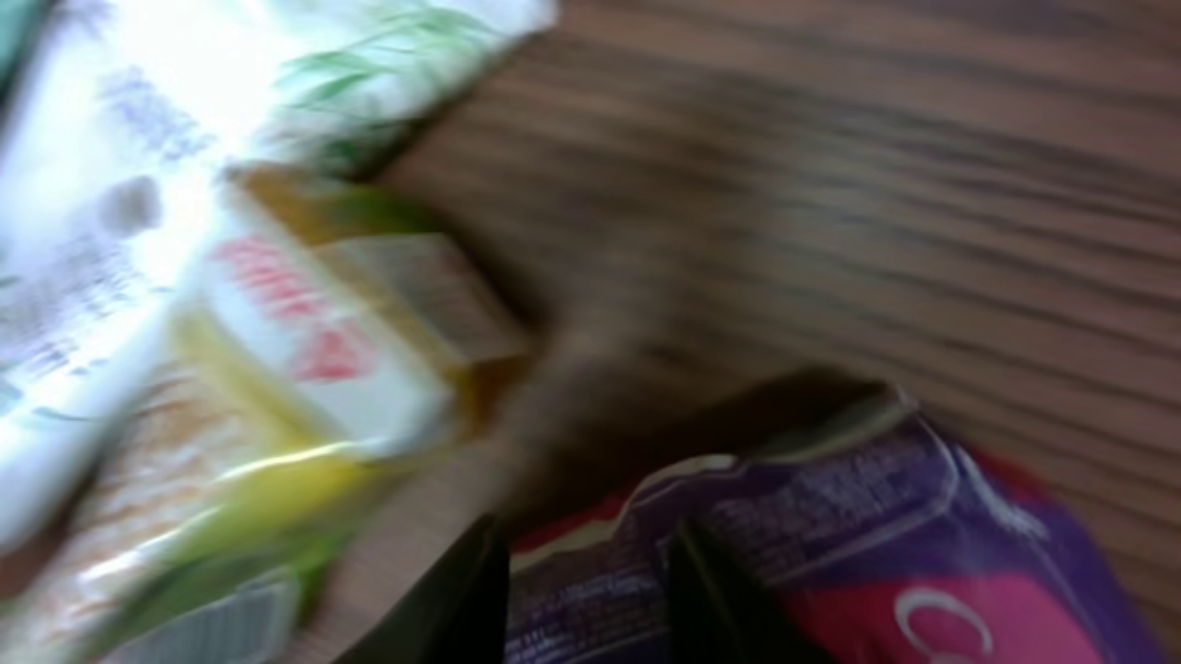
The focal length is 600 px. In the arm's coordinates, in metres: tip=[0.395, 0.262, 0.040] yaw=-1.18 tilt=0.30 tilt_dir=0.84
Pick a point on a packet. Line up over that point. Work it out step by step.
Packet: pixel (342, 367)
Where the gripper would land: (612, 446)
Error right in the picture ≈ -0.038 m
Error up in the picture ≈ 0.029 m
Picture right, in the arm's axes = (cos(yaw), sin(yaw)) = (cos(-1.18), sin(-1.18)) = (0.381, -0.925)
Picture up, in the arm's axes = (-sin(yaw), cos(yaw)) = (0.925, 0.381)
Move = error right · picture right + error up · picture up = -0.038 · (0.381, -0.925) + 0.029 · (0.925, 0.381) = (0.012, 0.046) m
New position = tip + move = (0.395, 0.262) + (0.012, 0.046) = (0.407, 0.308) m
Distance to move = √(0.012² + 0.046²) = 0.048 m
Already lined up (within 0.02 m)? 0.048 ≥ 0.02, so no
